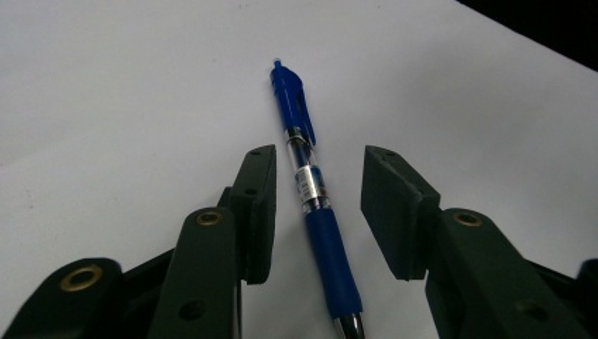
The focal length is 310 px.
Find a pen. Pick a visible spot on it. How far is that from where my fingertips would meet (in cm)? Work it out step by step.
Where the fingertips would meet: at (326, 175), depth ≈ 11.2 cm
Pen: at (343, 301), depth ≈ 10.8 cm
Forward = object depth - fingertip depth = 10.8 - 11.2 = -0.4 cm
Right of the fingertips ≈ 0.6 cm
Down from the fingertips ≈ 4.5 cm
Distance = sqrt(forward^2 + right^2 + down^2) = sqrt((-0.4)^2 + 0.6^2 + 4.5^2) = 4.6 cm
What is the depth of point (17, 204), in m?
0.119
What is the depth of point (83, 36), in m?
0.176
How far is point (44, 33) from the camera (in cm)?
17.3
